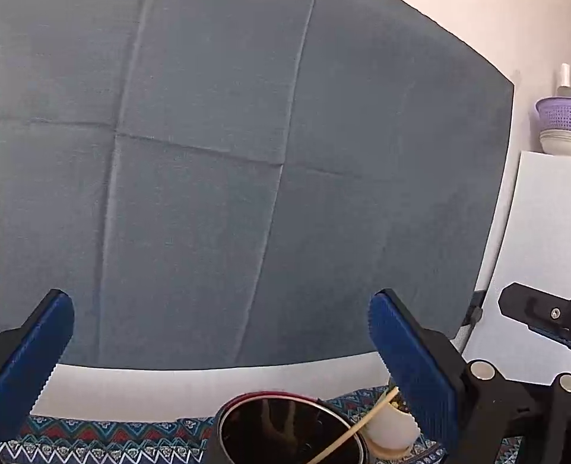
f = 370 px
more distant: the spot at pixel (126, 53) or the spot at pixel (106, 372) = The spot at pixel (106, 372).
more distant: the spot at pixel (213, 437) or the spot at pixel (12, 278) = The spot at pixel (12, 278).
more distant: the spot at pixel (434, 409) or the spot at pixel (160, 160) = The spot at pixel (160, 160).
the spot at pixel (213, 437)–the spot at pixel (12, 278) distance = 31.1 centimeters.
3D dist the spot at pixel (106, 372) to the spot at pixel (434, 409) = 46.7 centimeters.
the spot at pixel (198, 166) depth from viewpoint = 40.5 centimeters.
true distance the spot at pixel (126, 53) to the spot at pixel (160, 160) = 12.7 centimeters.
